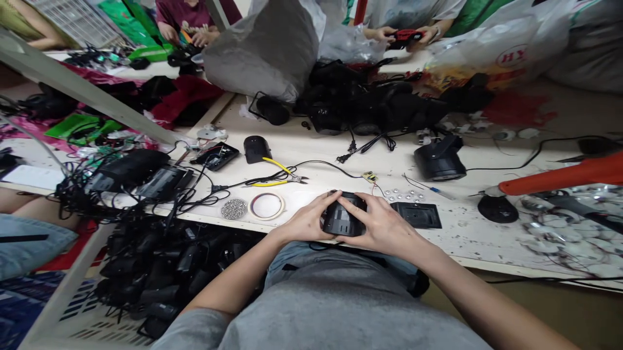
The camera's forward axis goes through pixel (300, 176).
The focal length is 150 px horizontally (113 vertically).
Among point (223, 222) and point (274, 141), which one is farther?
point (274, 141)

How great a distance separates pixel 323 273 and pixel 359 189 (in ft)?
0.81

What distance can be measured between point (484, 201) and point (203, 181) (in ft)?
2.35

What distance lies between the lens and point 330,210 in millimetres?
324

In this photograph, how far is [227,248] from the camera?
0.73 m

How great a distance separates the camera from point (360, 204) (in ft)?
1.00

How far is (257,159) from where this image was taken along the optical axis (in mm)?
433

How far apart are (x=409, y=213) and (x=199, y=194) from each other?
528 mm

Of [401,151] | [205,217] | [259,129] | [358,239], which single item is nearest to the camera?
[358,239]

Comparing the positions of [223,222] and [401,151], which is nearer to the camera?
[223,222]

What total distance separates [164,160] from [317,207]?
0.45 m

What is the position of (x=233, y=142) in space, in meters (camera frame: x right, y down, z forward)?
(-0.220, -0.148, 0.498)

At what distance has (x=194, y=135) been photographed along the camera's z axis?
0.50 m

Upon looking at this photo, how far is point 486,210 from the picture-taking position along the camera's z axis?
345mm

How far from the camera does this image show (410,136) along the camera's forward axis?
0.45 meters

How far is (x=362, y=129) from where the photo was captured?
437mm

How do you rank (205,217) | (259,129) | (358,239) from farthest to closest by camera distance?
1. (259,129)
2. (205,217)
3. (358,239)

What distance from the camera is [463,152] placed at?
0.41 m

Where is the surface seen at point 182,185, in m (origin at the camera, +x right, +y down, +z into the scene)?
(-0.320, 0.033, 0.408)

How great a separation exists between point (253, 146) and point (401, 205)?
0.42 meters

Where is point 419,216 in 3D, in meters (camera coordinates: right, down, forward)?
(0.261, 0.116, 0.331)

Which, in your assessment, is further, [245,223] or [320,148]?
[320,148]

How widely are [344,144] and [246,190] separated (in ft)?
1.10
